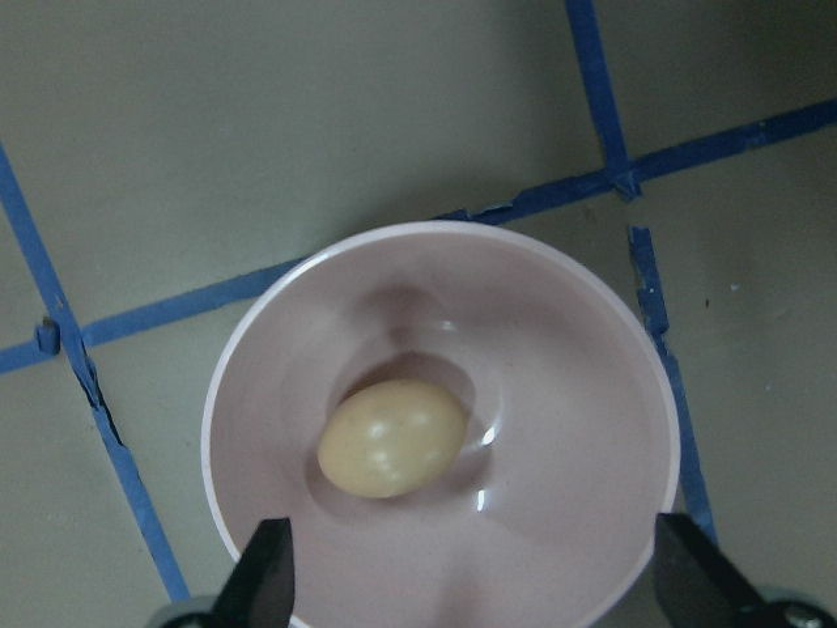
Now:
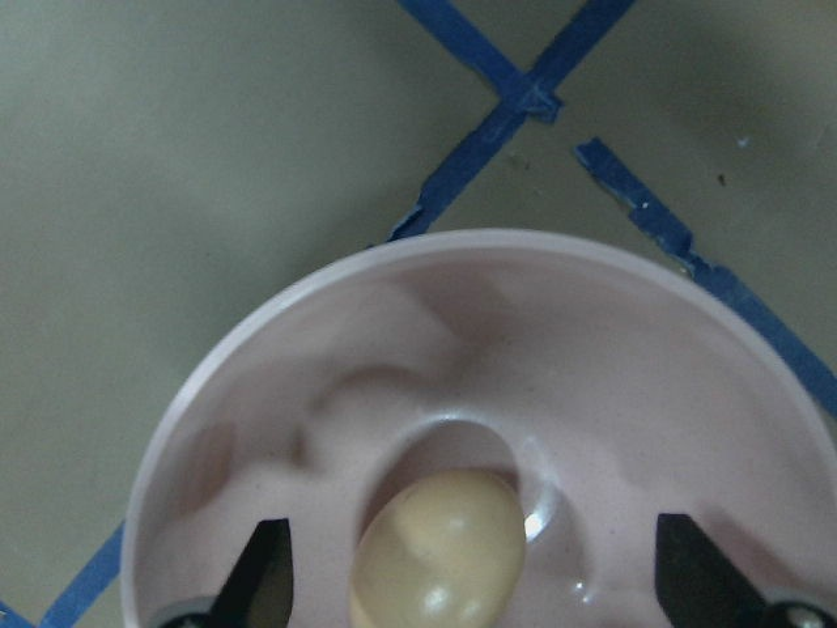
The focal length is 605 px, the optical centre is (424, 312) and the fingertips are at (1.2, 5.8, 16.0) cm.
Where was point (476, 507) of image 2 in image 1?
[439, 415]
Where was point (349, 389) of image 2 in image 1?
[399, 296]
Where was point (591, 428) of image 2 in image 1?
[534, 410]
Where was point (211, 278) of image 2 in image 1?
[349, 166]
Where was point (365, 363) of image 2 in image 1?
[419, 286]
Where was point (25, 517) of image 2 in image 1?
[128, 248]
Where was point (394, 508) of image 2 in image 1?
[383, 387]
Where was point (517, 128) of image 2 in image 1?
[603, 192]
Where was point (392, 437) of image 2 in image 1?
[405, 342]
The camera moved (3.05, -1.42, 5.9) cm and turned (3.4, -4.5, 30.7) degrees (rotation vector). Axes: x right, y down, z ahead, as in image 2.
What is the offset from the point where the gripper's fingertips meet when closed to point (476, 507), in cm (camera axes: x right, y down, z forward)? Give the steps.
Same point in image 1: (439, 415)
Lens distortion: small
With the camera's turn undone = (439, 415) rotated by (-3.4, 4.5, -30.7) degrees = (546, 416)
Shift in y = 416 - 507 = -91 px
Pixels from centre = 416 - 312 = 104 px
Depth = (focal length * move down - pixels from centre * move ahead) / shift = (605 * (-1.42) - 104 * 5.9) / (-91) = (-859.1 - 613.6) / (-91) = -1472.7 / (-91) = 16.2 cm
Right of the camera = (x - centre x) * depth / focal length = (476 - 424) * 16.2 / 605 = 1.4 cm
Down from the camera = (y - centre y) * depth / focal length = (507 - 312) * 16.2 / 605 = 5.2 cm
From the fingertips = (right, down, depth) - fingertips = (1.4, 5.2, 16.2) - (1.2, 5.8, 16.0) = (0.2, -0.6, 0.2) cm
Would closing now pinch that exact spot? yes
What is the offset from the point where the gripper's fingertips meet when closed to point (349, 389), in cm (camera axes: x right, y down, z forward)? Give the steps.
Same point in image 1: (399, 296)
Lens distortion: small
With the camera's turn undone = (399, 296) rotated by (-3.4, 4.5, -30.7) degrees = (449, 333)
Shift in x = 449 - 349 = 100 px
Pixels from centre = 449 - 424 = 25 px
Depth = (focal length * move right - pixels from centre * move ahead) / shift = (605 * 3.05 - 25 * 5.9) / 100 = (1845.25 - 147.5) / 100 = 1697.75 / 100 = 17.0 cm
Right of the camera = (x - centre x) * depth / focal length = (349 - 424) * 17.0 / 605 = -2.1 cm
Down from the camera = (y - centre y) * depth / focal length = (389 - 312) * 17.0 / 605 = 2.2 cm
From the fingertips = (right, down, depth) - fingertips = (-2.1, 2.2, 17.0) - (1.2, 5.8, 16.0) = (-3.3, -3.6, 1.0) cm
Would closing now pinch that exact spot? no
